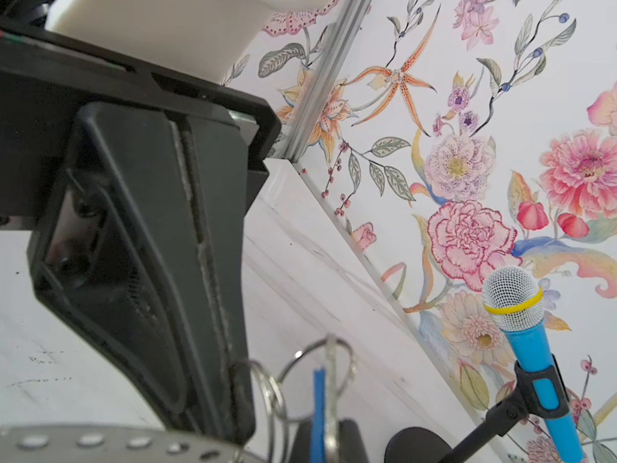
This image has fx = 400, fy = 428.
Let me know the depth of the surface at (601,442). I need it in mm.
~518 millimeters.
What is the depth value of the surface at (144,181)? I need it in mm.
~99 millimeters.
Please tell me the depth of the surface at (73,58) as seen from the camera. I need it in mm.
~102 millimeters.
What depth does the camera see the surface at (535,154) at? I need it in mm.
~558 millimeters.
